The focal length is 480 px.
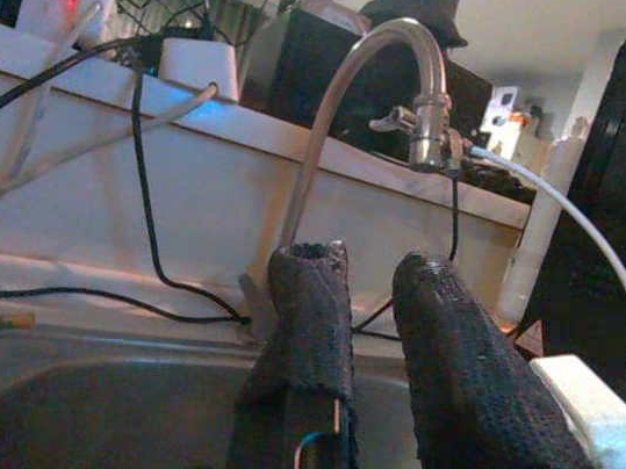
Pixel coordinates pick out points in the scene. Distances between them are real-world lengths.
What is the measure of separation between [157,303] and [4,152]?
19.6 centimetres

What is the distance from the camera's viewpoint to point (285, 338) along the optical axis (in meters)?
0.07

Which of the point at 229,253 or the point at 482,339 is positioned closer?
the point at 482,339

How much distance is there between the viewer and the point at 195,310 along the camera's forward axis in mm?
508

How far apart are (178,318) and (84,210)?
14.4 cm

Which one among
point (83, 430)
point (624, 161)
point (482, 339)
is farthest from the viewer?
point (624, 161)

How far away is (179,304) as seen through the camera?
0.50 metres

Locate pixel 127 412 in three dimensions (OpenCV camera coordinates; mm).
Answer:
(-165, 159, 409)

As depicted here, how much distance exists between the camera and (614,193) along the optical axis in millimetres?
490

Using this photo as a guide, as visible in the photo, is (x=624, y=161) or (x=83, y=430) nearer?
(x=83, y=430)

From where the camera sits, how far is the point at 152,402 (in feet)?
1.38

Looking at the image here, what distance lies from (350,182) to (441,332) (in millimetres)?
503

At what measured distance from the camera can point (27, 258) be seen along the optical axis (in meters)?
0.45

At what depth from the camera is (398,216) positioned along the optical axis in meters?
0.61

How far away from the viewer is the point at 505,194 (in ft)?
2.15

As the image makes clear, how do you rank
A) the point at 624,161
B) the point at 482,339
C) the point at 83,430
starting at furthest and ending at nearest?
the point at 624,161, the point at 83,430, the point at 482,339

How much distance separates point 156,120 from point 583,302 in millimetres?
483

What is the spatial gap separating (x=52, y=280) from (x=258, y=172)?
23.1 cm

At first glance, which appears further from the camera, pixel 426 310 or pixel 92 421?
pixel 92 421

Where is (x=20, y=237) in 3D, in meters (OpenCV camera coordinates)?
(-0.273, 0.003, 0.439)

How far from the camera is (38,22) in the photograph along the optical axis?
16.94 inches

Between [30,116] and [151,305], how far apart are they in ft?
0.69

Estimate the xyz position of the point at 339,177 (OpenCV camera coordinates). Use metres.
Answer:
(0.032, -0.068, 0.557)
